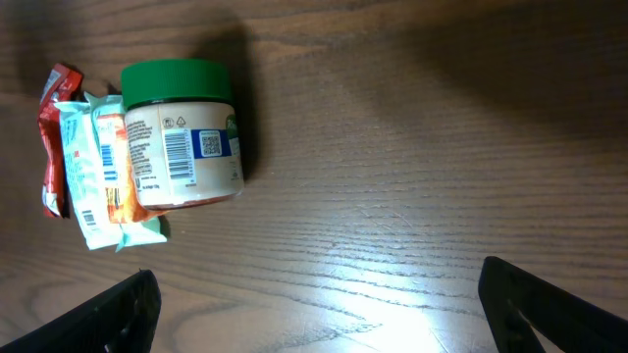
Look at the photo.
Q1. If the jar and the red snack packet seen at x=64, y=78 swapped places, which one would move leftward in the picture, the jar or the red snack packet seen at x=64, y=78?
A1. the jar

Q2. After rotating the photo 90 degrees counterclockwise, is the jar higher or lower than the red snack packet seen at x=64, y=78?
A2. higher

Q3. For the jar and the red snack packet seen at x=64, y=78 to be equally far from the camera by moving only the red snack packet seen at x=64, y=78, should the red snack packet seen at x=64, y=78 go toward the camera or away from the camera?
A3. toward the camera

